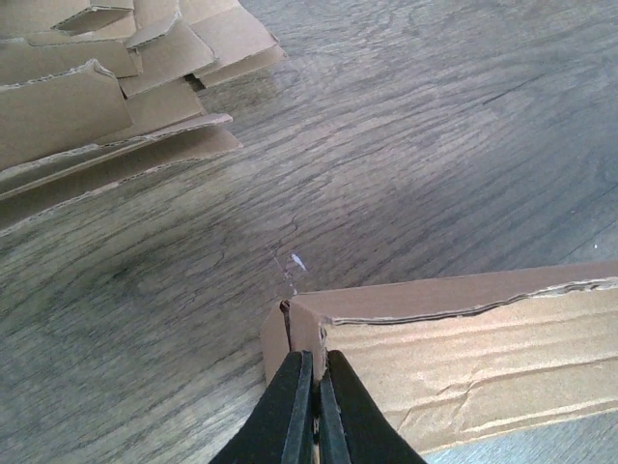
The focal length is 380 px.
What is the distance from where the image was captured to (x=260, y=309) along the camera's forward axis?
0.671 ft

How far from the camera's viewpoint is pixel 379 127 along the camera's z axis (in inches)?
10.13

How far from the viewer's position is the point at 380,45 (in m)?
0.281

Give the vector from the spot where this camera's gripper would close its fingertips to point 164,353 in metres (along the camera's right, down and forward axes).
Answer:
(-0.075, 0.024, 0.094)

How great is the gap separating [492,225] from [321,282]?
125mm

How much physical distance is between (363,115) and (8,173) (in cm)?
19.9

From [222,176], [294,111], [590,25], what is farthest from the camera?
[590,25]

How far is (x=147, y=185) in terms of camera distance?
0.700 feet

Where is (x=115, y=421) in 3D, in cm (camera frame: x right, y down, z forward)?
(-9.3, 8.7, 17.6)

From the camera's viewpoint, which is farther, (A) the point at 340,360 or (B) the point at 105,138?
(B) the point at 105,138

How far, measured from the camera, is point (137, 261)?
0.200 m

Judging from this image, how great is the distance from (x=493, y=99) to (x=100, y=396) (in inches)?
12.56

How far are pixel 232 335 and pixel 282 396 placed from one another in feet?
0.448

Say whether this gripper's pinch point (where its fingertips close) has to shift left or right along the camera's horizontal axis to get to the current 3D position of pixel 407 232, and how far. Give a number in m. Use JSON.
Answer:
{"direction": "right", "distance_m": 0.059}

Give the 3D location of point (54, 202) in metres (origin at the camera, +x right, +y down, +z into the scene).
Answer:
(-0.106, -0.013, 0.153)

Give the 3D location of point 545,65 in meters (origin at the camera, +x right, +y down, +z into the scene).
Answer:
(0.193, -0.141, 0.310)

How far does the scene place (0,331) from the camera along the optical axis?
17.8 cm

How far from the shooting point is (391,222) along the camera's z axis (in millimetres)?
237

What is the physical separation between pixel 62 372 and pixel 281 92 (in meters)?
0.201

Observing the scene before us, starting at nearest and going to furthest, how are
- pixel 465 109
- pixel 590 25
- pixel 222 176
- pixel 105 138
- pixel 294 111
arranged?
pixel 105 138 < pixel 222 176 < pixel 294 111 < pixel 465 109 < pixel 590 25

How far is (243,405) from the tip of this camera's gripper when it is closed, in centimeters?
11.2

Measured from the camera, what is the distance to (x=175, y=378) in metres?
0.186

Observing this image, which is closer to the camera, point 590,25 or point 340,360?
point 340,360

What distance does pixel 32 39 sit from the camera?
0.557 ft

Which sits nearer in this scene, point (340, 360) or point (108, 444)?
point (340, 360)

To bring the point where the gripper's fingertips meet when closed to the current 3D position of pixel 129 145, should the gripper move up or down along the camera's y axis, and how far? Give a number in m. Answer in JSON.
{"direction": "up", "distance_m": 0.074}

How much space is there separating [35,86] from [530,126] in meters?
0.308
